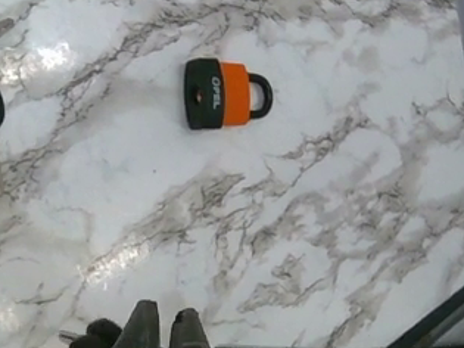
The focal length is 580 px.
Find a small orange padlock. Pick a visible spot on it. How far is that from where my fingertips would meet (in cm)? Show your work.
Where the fingertips would meet: pixel (170, 320), depth ≈ 14.9 cm
Small orange padlock: pixel (215, 84), depth ≈ 37.6 cm
Ahead = object depth - fingertip depth = 37.6 - 14.9 = 22.7 cm
Right of the fingertips ≈ 2.0 cm
Down from the fingertips ≈ -12.5 cm
Total distance = sqrt(ahead^2 + right^2 + down^2) = sqrt(22.7^2 + 2.0^2 + (-12.5)^2) = 26.0 cm
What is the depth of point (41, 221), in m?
0.348
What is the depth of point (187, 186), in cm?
40.2
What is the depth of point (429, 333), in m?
0.576
